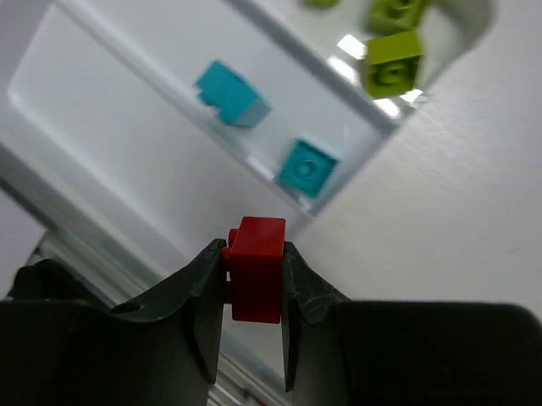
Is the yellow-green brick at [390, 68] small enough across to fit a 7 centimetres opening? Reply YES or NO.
YES
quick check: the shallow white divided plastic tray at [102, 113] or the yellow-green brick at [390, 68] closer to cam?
yellow-green brick
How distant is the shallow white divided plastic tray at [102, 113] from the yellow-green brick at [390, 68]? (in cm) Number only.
21.6
